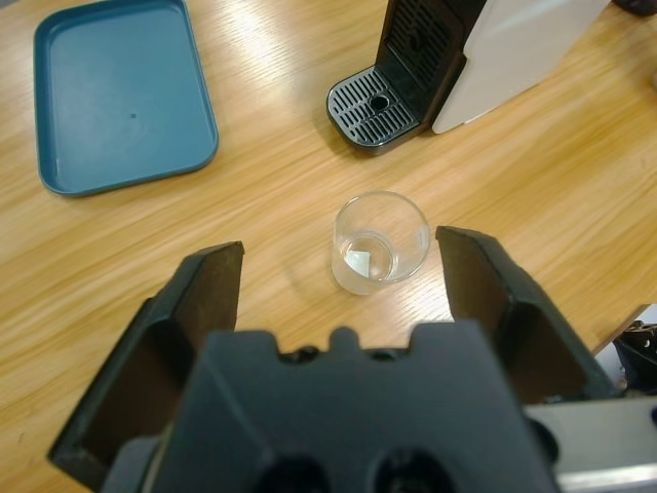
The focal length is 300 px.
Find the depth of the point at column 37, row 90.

30.4 cm

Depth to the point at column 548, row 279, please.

30.9 cm

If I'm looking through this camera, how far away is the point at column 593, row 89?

37.1 cm

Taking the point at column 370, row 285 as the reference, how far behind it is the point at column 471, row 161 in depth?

7.9 cm

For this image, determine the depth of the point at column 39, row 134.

29.3 cm

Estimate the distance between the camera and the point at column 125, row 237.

28.6 cm

